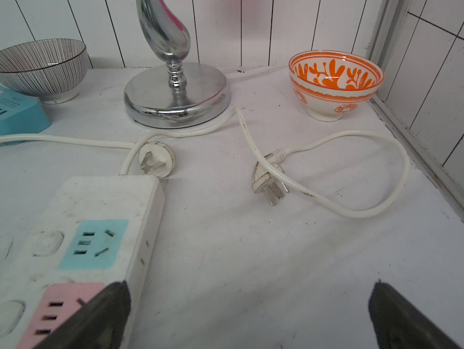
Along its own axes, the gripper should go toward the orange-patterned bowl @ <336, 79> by 11.7 cm right and 2.5 cm up.
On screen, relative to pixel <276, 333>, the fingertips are higher.
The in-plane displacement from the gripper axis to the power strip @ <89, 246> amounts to 11.1 cm left and 3.9 cm down.
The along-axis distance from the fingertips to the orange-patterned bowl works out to 28.7 cm.
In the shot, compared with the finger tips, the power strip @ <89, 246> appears higher.
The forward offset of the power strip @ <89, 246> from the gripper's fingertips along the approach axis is 6.3 cm.
